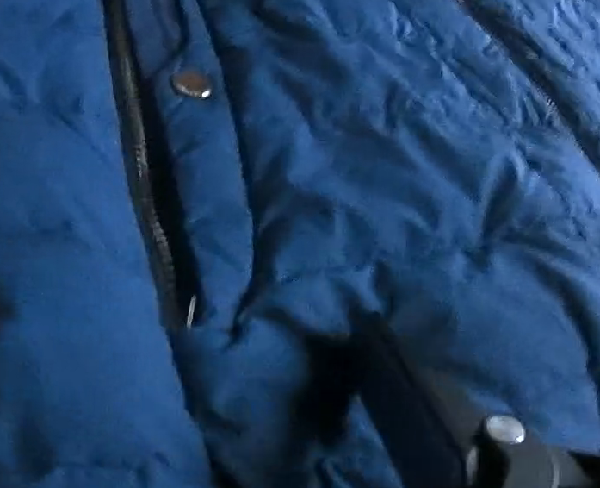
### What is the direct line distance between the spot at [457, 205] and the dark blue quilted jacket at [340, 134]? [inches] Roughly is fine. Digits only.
2

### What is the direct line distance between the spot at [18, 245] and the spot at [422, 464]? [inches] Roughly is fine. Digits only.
4

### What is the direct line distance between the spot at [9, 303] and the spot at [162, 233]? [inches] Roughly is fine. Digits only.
2

